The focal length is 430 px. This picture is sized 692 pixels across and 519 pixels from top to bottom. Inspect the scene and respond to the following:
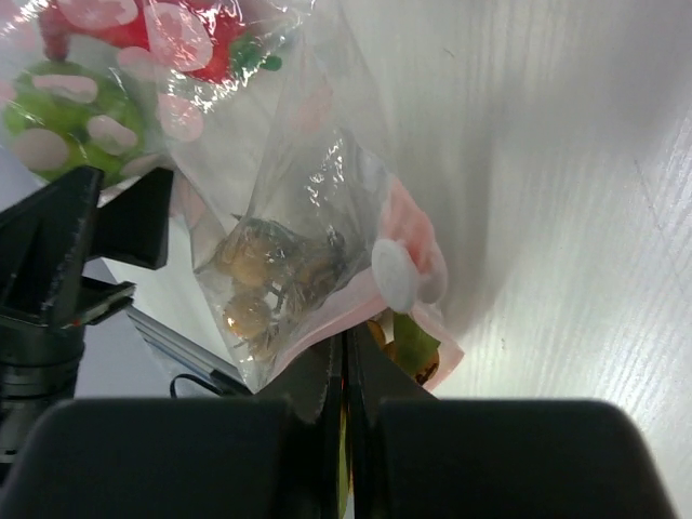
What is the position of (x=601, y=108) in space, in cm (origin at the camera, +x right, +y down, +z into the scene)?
(7.8, -4.8, 13.0)

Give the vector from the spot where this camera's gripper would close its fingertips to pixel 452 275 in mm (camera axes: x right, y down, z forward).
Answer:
(52, -14, 60)

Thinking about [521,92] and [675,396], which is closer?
[521,92]

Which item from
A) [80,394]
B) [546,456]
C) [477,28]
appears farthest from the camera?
[80,394]

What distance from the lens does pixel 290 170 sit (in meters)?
0.217

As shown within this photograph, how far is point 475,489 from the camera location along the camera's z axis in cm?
3.0

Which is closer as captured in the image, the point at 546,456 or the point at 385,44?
the point at 546,456

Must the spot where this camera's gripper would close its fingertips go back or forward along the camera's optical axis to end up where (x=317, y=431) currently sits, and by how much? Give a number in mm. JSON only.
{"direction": "back", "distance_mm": 105}

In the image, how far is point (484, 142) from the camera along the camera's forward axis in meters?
0.159

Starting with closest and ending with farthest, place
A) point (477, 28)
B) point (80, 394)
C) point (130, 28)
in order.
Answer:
point (477, 28), point (130, 28), point (80, 394)

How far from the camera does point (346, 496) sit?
9.1cm

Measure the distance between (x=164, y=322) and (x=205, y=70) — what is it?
455 millimetres

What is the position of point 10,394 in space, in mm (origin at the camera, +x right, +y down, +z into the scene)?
(-212, 81, 261)

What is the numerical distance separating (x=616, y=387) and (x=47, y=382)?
32.8cm

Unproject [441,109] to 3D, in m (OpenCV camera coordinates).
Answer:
(0.035, -0.059, 0.161)

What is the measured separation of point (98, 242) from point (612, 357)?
1.101 feet

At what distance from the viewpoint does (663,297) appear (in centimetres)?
15.3

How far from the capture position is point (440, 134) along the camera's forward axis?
0.167 meters

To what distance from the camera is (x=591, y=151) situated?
0.456 ft

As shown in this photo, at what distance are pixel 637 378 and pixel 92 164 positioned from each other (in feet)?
1.020

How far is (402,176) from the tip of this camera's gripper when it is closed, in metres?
0.076

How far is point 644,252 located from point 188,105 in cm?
21.7

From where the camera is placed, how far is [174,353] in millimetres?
643

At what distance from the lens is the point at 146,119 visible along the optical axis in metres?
0.246

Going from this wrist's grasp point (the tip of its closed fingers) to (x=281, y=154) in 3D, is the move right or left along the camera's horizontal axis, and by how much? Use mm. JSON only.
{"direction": "left", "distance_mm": 34}

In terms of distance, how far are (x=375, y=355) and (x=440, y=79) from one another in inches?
4.23

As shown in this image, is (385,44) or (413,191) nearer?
(385,44)
